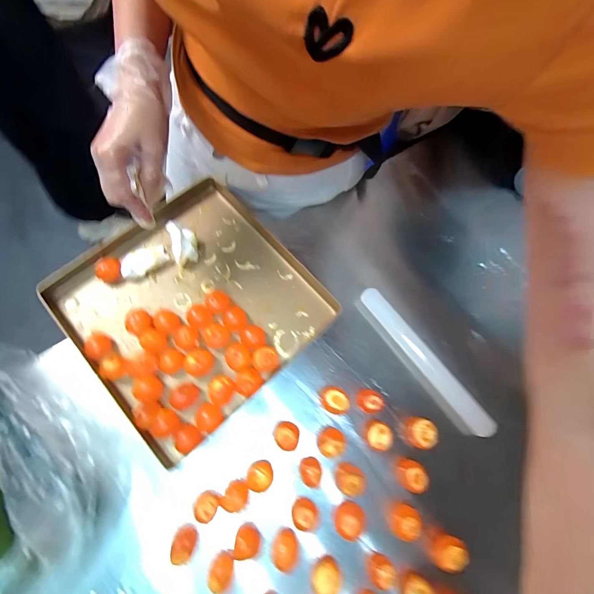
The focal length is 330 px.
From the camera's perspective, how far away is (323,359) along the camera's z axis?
0.443 metres

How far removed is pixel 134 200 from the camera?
0.308m

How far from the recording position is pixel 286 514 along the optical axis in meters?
0.532

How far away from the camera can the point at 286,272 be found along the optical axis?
0.466m

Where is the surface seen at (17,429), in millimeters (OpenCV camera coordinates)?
(-262, 123, 294)

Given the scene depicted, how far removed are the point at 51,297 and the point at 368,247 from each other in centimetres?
85.6

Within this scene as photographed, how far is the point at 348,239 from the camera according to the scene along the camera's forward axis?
3.431 feet

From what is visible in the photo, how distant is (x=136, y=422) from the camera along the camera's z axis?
0.364m

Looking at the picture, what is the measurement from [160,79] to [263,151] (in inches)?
5.11

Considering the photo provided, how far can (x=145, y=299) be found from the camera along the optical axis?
0.426 metres

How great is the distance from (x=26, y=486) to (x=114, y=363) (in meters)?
0.133

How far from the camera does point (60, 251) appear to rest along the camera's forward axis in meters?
1.559

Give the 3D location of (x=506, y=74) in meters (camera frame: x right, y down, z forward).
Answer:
(0.087, -0.094, 0.138)

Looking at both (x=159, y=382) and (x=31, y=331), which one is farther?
(x=31, y=331)

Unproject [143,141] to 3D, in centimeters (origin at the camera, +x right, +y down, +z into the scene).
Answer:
(-14.5, -14.7, 28.9)

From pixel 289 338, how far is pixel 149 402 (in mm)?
185

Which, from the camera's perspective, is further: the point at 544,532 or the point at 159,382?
the point at 159,382

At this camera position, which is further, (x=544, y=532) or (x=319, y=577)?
(x=319, y=577)

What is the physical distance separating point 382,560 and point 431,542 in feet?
0.204

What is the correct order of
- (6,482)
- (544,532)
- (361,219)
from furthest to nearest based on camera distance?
(361,219) > (6,482) > (544,532)

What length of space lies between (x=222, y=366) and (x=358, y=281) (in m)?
0.709

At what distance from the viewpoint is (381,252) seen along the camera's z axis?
1036mm

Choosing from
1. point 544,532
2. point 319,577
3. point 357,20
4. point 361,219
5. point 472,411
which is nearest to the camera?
point 357,20
